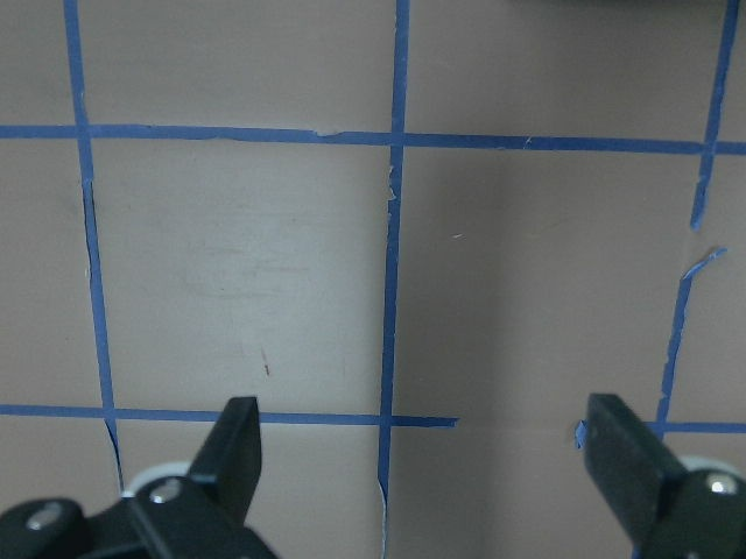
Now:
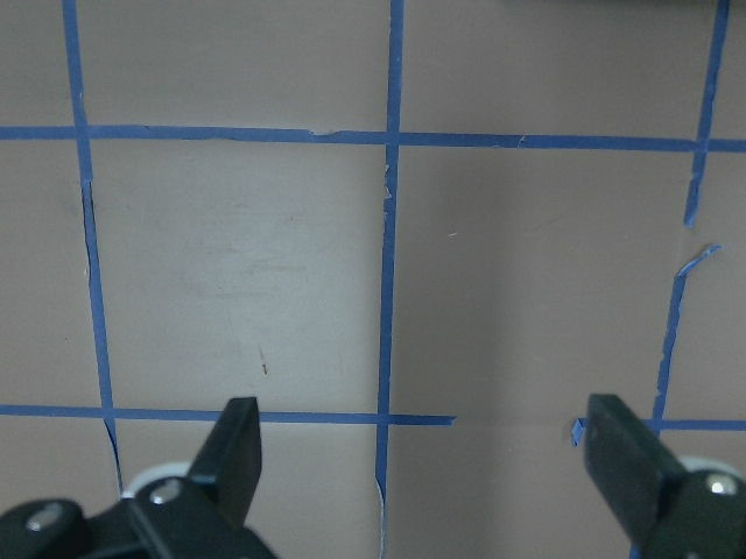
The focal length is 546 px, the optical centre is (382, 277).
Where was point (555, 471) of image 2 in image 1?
[558, 473]
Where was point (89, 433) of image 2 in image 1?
[89, 433]
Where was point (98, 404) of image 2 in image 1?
[99, 404]
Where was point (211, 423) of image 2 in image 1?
[212, 423]
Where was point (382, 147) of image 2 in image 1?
[387, 148]
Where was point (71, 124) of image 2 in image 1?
[72, 123]
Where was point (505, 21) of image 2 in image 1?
[512, 21]
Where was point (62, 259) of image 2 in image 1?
[63, 259]
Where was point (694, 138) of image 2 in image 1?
[701, 140]
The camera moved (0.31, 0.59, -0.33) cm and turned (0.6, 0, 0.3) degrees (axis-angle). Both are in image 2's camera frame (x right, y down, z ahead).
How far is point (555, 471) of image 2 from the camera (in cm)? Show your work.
Same point in image 1: (558, 473)
Lens distortion: small
Corrected for the turn = (558, 473) rotated by (-0.6, 0, -0.3) degrees = (560, 479)
Shift in y = 479 - 471 = 8 px, too small to triangulate
Depth ≈ 48.5 cm
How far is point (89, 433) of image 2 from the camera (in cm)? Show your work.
Same point in image 1: (89, 433)
Lens distortion: small
Corrected for the turn = (89, 433) rotated by (-0.6, 0, -0.3) degrees = (89, 441)
Shift in y = 441 - 433 = 8 px, too small to triangulate
Depth ≈ 47.4 cm
